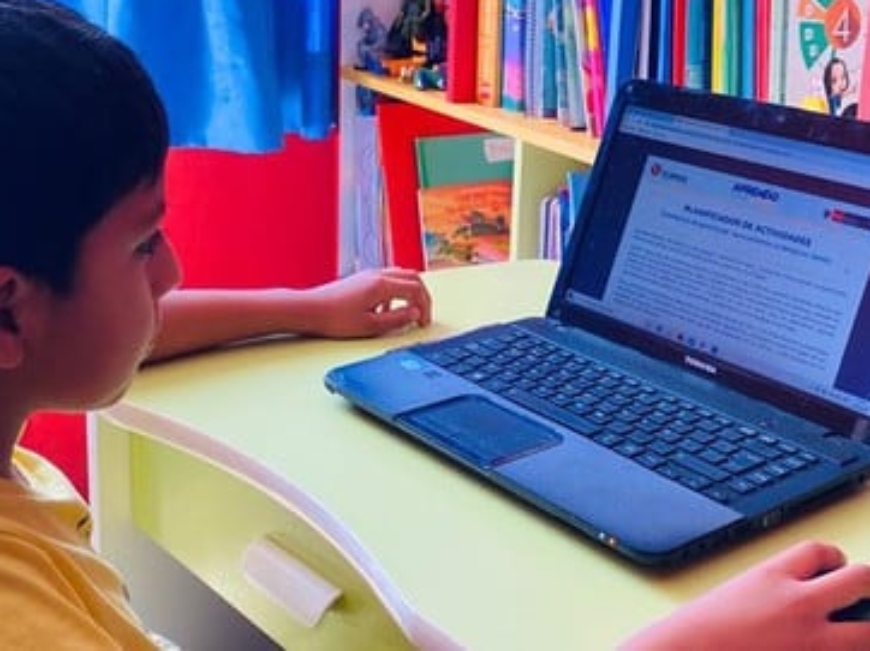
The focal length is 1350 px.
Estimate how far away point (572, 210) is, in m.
1.497
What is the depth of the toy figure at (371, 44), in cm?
179.4
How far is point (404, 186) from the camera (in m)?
1.751
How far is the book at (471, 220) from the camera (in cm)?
175.7
